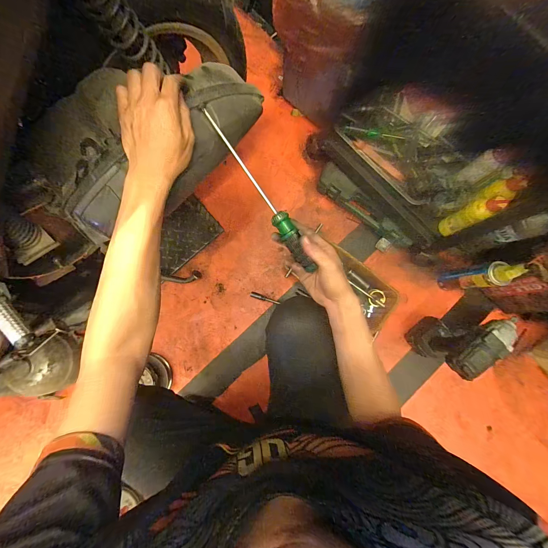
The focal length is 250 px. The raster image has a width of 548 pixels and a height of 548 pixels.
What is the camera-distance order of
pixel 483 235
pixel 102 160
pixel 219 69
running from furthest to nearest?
1. pixel 483 235
2. pixel 219 69
3. pixel 102 160

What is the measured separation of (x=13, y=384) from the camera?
2.171 feet

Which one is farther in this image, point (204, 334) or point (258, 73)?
point (258, 73)

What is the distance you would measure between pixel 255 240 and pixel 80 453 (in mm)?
660

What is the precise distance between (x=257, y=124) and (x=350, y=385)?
849 millimetres

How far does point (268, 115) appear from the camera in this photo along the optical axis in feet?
2.82

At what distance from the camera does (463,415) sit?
75.6 centimetres

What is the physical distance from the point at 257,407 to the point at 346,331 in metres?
0.29

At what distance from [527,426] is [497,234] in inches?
23.52

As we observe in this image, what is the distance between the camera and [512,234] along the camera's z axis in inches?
23.47

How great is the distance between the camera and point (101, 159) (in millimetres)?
335

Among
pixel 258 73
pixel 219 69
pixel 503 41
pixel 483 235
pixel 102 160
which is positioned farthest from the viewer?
pixel 258 73

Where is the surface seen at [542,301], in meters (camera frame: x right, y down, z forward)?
(0.731, 0.075, 0.669)

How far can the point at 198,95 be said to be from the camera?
0.35 meters

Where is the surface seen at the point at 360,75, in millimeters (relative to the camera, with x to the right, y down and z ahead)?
(228, -523, 647)

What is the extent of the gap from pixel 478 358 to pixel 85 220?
780mm

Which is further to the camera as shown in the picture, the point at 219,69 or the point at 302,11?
the point at 302,11

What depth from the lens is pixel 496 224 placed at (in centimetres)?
62.9

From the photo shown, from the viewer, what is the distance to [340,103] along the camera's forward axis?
2.206 feet

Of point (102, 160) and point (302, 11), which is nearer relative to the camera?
point (102, 160)

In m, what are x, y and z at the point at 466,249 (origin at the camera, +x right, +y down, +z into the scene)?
(0.590, -0.075, 0.753)

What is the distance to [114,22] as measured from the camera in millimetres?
307

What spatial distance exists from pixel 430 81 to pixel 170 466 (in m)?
1.09
